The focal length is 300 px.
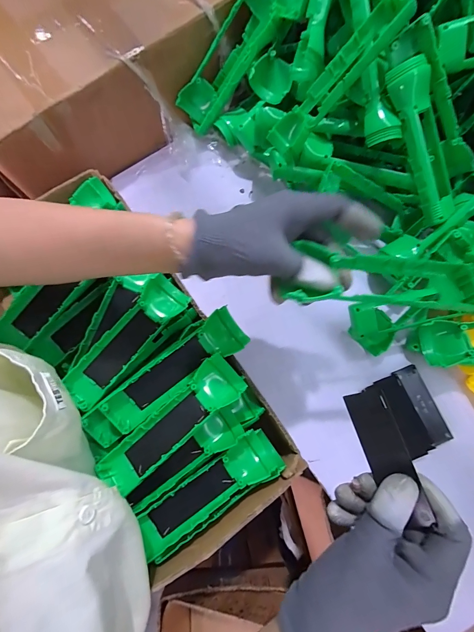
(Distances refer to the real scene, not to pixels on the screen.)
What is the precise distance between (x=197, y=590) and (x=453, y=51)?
29.15 inches

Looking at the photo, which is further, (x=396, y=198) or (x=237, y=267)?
(x=396, y=198)

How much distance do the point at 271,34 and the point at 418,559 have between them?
0.53 m

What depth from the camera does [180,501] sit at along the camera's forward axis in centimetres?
31.8

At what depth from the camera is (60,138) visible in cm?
38.6

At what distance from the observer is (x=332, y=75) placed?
0.33 metres

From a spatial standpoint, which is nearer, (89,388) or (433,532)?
(433,532)

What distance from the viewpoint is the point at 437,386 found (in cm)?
36.3

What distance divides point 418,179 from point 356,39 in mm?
152

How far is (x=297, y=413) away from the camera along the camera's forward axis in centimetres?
36.4

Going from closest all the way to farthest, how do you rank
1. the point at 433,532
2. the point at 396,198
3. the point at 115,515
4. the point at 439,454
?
the point at 433,532
the point at 115,515
the point at 439,454
the point at 396,198

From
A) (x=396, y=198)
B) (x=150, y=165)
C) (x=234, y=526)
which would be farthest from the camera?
(x=150, y=165)

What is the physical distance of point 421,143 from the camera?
315 mm

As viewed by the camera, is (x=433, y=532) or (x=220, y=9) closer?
(x=433, y=532)

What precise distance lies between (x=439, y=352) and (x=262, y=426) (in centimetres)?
21.8

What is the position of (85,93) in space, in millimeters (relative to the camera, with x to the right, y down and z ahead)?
(-173, -253, 361)

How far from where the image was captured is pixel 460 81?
346 mm

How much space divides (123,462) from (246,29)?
0.54 meters

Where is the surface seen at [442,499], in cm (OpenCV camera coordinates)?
(13.4, 12.0, 19.0)

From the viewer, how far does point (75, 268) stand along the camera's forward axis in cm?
26.0

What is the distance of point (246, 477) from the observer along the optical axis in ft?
1.05

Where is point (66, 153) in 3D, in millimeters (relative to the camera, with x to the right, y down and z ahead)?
(-219, -207, 404)

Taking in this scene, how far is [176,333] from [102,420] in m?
0.12
